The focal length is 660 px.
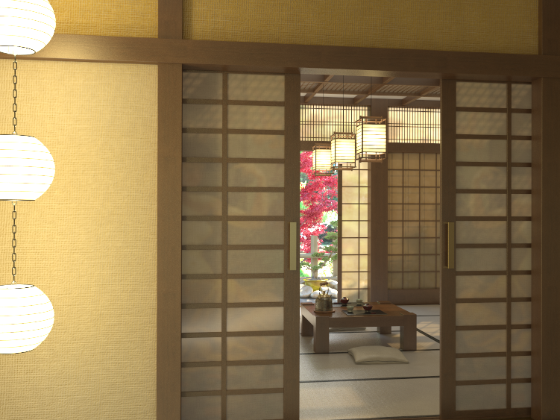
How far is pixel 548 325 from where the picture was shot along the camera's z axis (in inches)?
165

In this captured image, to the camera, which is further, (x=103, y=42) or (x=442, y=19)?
(x=442, y=19)

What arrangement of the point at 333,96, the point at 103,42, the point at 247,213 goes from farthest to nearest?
1. the point at 333,96
2. the point at 247,213
3. the point at 103,42

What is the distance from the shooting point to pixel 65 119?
3897 millimetres

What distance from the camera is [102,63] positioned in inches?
154

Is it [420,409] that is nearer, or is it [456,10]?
[456,10]

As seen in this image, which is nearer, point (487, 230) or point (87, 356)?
point (87, 356)

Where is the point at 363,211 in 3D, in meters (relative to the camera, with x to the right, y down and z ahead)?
(1.23, 0.02, 9.69)

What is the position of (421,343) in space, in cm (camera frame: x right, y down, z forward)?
(146, 137, 674)

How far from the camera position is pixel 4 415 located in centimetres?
385

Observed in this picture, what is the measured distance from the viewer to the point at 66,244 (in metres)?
3.89

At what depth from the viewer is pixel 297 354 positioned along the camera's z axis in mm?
4173

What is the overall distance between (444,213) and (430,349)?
2.57 metres

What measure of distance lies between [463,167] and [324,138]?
5.28 meters

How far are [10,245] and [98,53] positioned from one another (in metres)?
1.21

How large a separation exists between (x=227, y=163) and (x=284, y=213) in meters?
0.47

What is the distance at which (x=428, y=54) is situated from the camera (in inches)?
161

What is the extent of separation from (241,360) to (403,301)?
584 cm

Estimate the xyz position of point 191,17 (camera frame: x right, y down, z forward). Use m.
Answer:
(-0.53, -1.15, 3.98)

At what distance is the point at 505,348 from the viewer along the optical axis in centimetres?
435

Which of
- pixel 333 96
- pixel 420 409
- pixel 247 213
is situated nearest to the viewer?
pixel 247 213

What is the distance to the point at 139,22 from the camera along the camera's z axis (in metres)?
3.95

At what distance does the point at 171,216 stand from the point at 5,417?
1.48 meters
